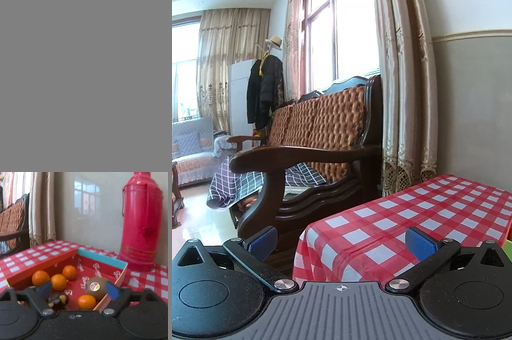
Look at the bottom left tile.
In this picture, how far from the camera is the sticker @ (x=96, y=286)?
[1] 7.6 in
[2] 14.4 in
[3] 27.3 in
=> [1] 7.6 in
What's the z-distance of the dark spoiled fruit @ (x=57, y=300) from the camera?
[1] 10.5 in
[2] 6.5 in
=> [2] 6.5 in
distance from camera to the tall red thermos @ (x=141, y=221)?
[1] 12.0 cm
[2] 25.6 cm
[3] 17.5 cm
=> [2] 25.6 cm
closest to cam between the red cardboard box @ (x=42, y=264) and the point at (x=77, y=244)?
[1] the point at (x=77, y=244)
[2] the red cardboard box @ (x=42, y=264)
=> [2] the red cardboard box @ (x=42, y=264)
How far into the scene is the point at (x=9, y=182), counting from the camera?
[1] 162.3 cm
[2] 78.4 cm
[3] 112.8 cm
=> [3] 112.8 cm
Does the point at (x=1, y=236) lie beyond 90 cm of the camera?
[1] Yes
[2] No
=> [2] No
